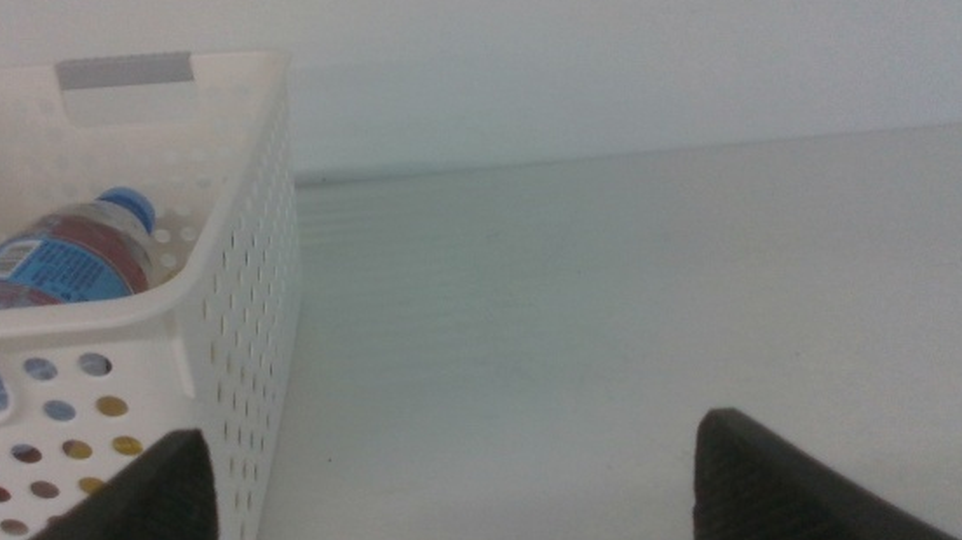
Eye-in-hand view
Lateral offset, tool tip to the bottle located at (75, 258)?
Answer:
14.8 cm to the left
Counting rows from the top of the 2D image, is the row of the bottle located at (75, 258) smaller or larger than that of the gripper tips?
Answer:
smaller
